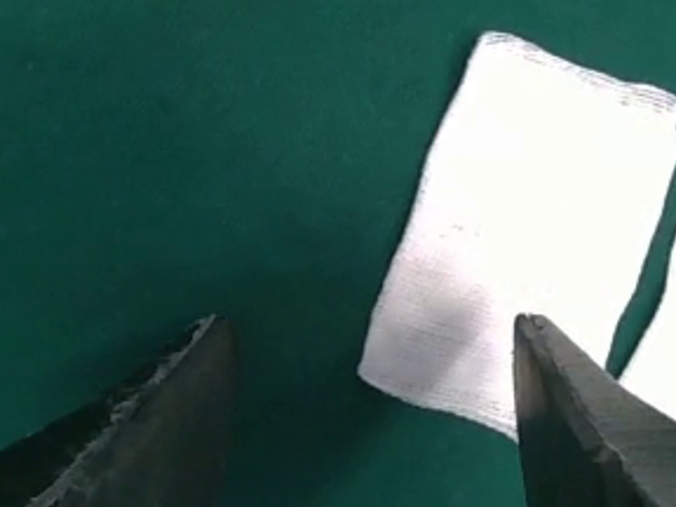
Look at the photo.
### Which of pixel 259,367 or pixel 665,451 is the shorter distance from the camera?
pixel 665,451

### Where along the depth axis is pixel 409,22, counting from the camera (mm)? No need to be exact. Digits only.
151

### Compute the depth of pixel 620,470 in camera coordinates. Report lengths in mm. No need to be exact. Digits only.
84

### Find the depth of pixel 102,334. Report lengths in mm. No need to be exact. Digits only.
149

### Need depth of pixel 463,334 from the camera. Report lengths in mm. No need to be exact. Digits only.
165

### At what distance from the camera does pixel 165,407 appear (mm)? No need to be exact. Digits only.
109

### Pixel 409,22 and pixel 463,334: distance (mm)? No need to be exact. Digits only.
56

